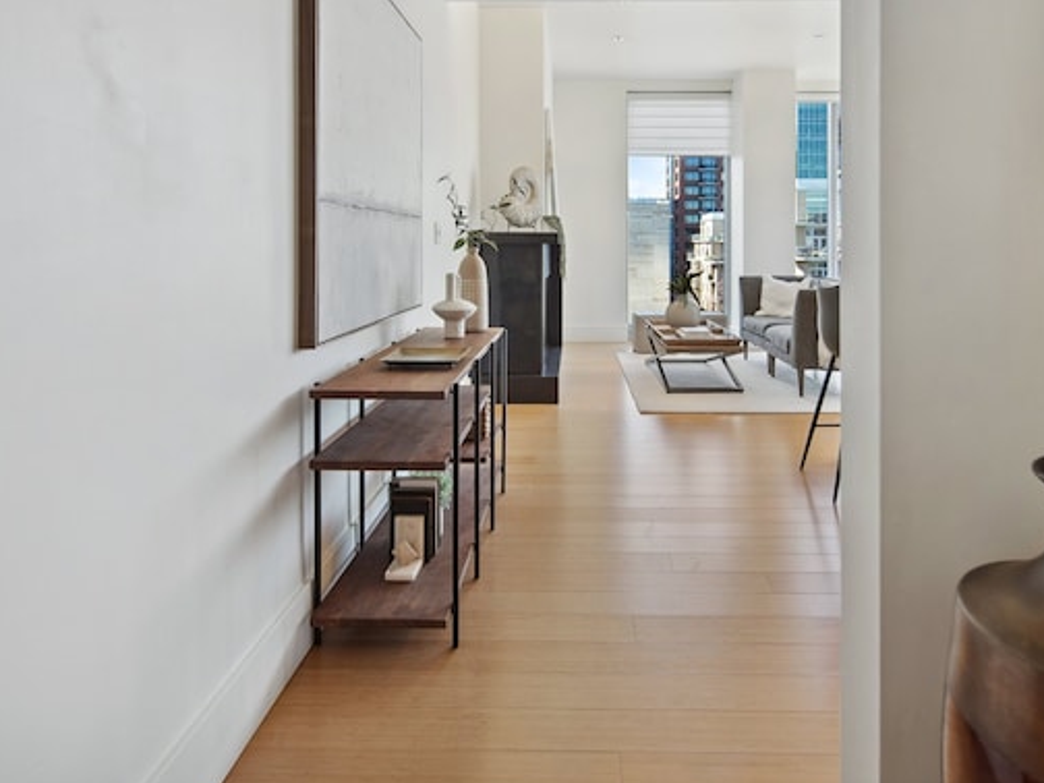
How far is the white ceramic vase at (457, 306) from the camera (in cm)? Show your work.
Opposite edges: (450, 272), (460, 339)
Physical size ~ 25.4 cm
Size in pixels = sqrt((460 - 450)**2 + (339 - 272)**2) = 68 px
Focal length ~ 830 px
Distance = focal length * physical size / size in pixels = 830 * 25.4 / 68 = 310.0 cm
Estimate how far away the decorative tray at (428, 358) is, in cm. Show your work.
Opposite edges: (382, 357), (462, 357)
Physical size ~ 24.4 cm
Size in pixels = 462 - 382 = 80 px
Distance = focal length * physical size / size in pixels = 830 * 24.4 / 80 = 253.2 cm
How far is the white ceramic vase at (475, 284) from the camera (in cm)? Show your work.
Opposite edges: (468, 247), (481, 331)
Physical size ~ 37.2 cm
Size in pixels = sqrt((481 - 468)**2 + (331 - 247)**2) = 85 px
Distance = focal length * physical size / size in pixels = 830 * 37.2 / 85 = 363.2 cm
